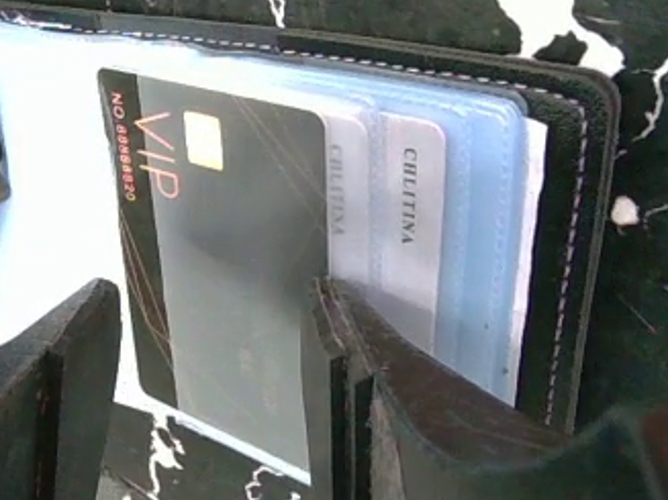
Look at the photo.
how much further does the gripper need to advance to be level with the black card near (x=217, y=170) 25 mm.
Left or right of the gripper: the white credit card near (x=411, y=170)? Right.
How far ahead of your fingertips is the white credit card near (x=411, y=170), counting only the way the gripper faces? 7 mm.
